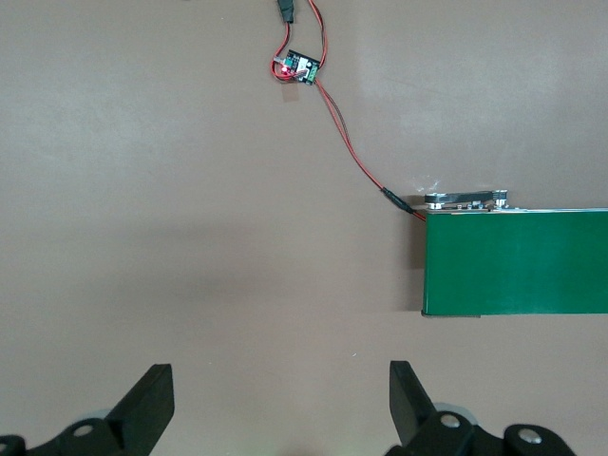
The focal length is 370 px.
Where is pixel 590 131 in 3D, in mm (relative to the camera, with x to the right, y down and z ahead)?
(415, -148, 534)

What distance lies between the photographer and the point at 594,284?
50.9 centimetres

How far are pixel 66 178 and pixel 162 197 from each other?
0.526 feet

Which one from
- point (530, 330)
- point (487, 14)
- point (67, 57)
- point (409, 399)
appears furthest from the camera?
point (530, 330)

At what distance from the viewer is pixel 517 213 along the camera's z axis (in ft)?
1.631

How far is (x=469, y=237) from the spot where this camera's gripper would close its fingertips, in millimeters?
420

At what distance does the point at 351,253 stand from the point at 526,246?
0.247 metres

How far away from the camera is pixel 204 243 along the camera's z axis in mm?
597

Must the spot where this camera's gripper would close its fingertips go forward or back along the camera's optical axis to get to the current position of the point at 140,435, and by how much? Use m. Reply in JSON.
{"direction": "back", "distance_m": 0.044}

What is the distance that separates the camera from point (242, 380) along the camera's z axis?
64.4 cm

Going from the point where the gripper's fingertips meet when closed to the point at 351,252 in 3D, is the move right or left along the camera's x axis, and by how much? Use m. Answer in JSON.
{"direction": "right", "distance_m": 0.082}

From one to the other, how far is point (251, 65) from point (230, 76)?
1.39 inches

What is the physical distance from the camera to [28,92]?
0.561m

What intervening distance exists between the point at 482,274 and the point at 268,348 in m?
0.361

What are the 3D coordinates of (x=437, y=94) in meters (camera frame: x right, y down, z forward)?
(0.191, -0.201, 0.535)

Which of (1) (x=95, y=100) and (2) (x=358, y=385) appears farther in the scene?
(2) (x=358, y=385)

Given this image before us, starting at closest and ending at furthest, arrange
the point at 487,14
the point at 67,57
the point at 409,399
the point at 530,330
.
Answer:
the point at 409,399 < the point at 487,14 < the point at 67,57 < the point at 530,330

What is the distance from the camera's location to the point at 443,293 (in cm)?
52.5

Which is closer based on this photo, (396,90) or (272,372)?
(396,90)

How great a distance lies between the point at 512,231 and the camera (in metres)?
0.502

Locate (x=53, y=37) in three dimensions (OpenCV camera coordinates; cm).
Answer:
(-37.7, -29.0, 54.4)

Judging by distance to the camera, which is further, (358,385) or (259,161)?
(358,385)

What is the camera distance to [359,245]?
0.587 metres

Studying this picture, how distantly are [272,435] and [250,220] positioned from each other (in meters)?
0.396

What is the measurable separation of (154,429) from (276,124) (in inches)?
19.00

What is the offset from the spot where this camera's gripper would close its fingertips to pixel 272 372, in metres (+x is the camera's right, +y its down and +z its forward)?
(-0.050, 0.182, 0.474)

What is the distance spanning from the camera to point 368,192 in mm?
569
